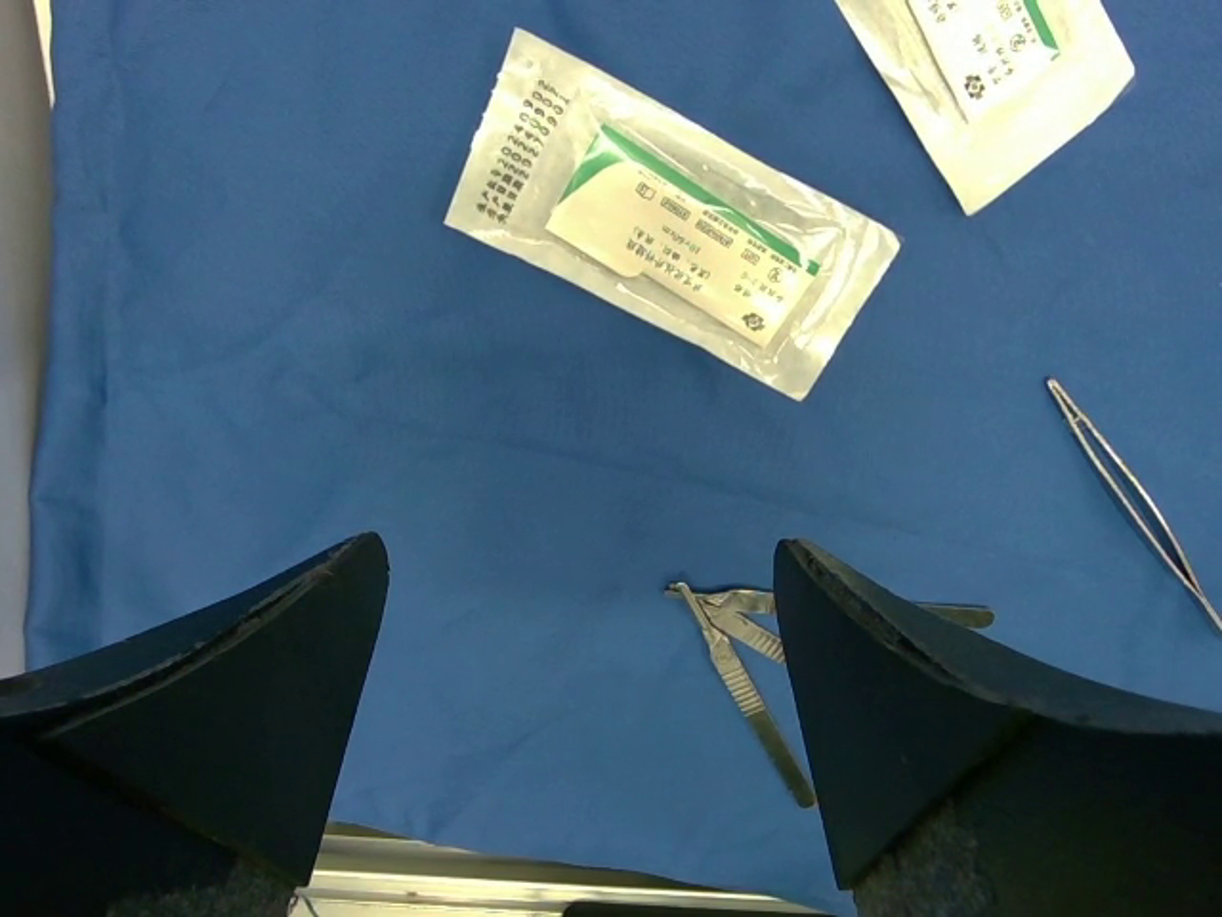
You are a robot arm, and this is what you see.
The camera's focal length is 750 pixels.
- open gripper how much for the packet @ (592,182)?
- Approximately 5.7 cm.
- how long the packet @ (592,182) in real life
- It's about 12.9 cm long.
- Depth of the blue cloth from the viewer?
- Looks like 25.0 cm.
